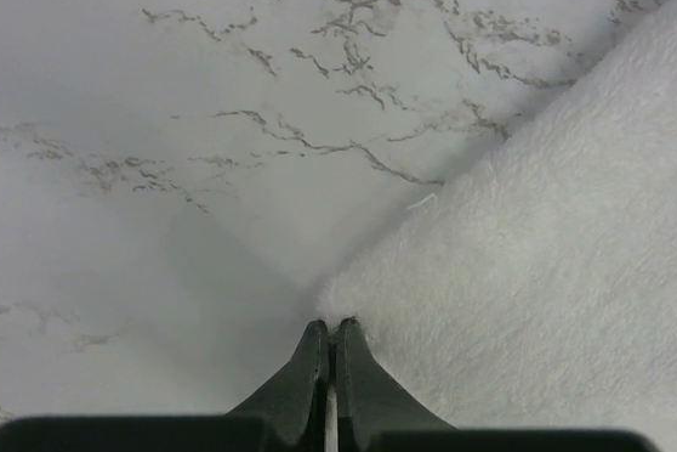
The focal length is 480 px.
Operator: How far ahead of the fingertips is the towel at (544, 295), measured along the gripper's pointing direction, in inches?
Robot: 0.3 in.
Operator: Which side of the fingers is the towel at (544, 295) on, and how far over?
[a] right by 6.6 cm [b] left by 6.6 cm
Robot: [a] right by 6.6 cm
